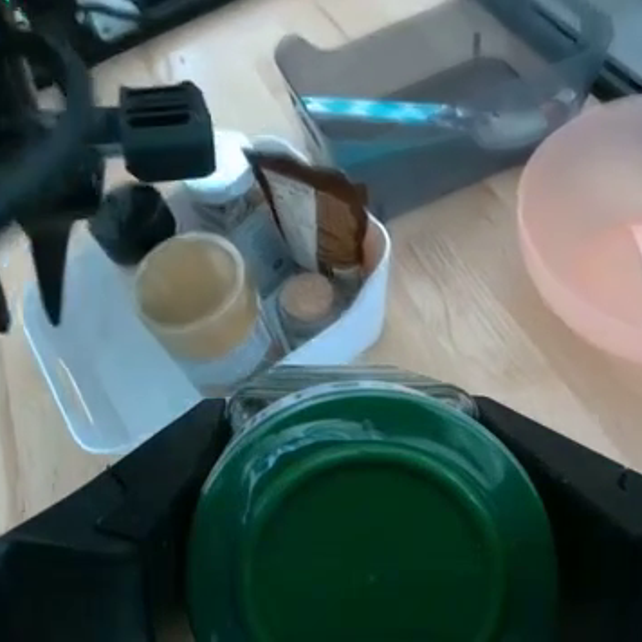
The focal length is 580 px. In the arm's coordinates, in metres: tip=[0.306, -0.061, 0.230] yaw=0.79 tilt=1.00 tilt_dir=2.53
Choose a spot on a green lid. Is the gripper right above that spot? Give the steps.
Green lid: at (374, 534)
Going straight down, the gripper lands at: (420, 617)
Gap right in the picture: about 0.007 m, after correcting for the viewing angle (in raw pixels, the point is left of the landing spot)
Gap up in the picture: about -0.030 m, after correcting for the viewing angle (in raw pixels, the point is above the landing spot)
Picture right, in the arm's axes = (cos(yaw), sin(yaw)) = (cos(0.79), sin(0.79)) = (0.704, 0.710)
Picture up, in the arm's axes = (-sin(yaw), cos(yaw)) = (-0.710, 0.704)
Move = gap right * picture right + gap up * picture up = 0.007 * (0.704, 0.710) + (-0.030) * (-0.710, 0.704) = (0.026, -0.016) m
Target = tip + move = (0.306, -0.061) + (0.026, -0.016) = (0.332, -0.077) m
Length of the move = sqrt(0.026^2 + (-0.016)^2) = 0.031 m
Lined up (within 0.02 m)? 0.031 >= 0.02, so no
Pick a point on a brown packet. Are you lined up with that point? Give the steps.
Brown packet: at (316, 201)
Going straight down, the gripper lands at: (420, 617)
Gap right in the picture: about -0.023 m
Gap up in the picture: about 0.178 m
Picture right, in the arm's axes = (cos(yaw), sin(yaw)) = (cos(0.79), sin(0.79)) = (0.704, 0.710)
Picture up, in the arm's axes = (-sin(yaw), cos(yaw)) = (-0.710, 0.704)
Move = gap right * picture right + gap up * picture up = -0.023 * (0.704, 0.710) + 0.178 * (-0.710, 0.704) = (-0.143, 0.109) m
Target = tip + move = (0.306, -0.061) + (-0.143, 0.109) = (0.163, 0.048) m
Length of the move = sqrt((-0.143)^2 + 0.109^2) = 0.180 m
Lined up (within 0.02 m)? 0.180 >= 0.02, so no
